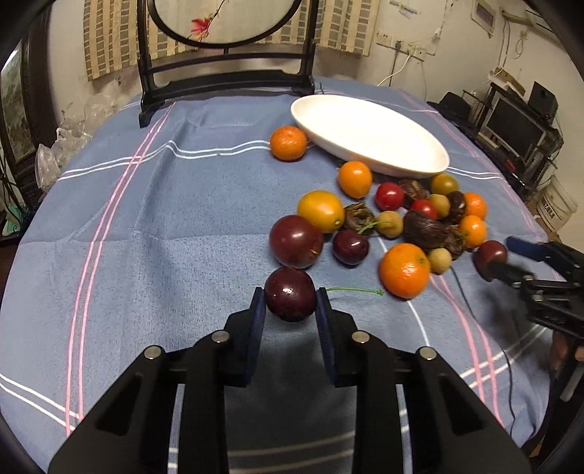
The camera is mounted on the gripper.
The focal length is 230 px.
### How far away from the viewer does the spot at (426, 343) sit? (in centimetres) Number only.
13.4

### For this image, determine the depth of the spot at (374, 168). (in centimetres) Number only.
23.1

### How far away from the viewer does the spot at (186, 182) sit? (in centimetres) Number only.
21.9

